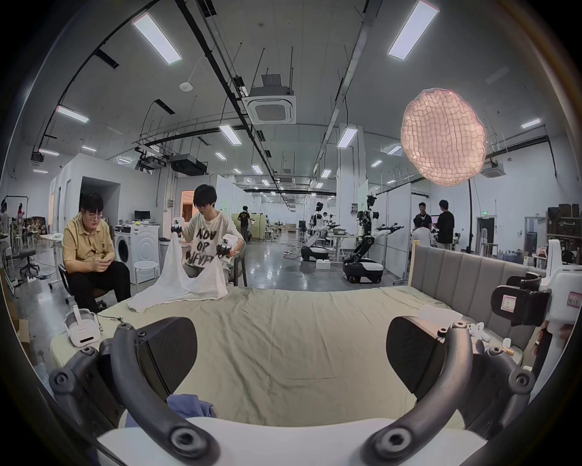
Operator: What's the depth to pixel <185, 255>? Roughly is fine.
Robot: 1.5 metres
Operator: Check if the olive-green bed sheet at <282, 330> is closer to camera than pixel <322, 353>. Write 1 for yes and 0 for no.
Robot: 0
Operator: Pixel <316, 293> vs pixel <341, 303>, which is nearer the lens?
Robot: Pixel <341, 303>
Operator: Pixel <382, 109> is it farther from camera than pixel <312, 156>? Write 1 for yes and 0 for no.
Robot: 0
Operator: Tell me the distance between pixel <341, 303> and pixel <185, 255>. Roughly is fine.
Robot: 1.5 metres
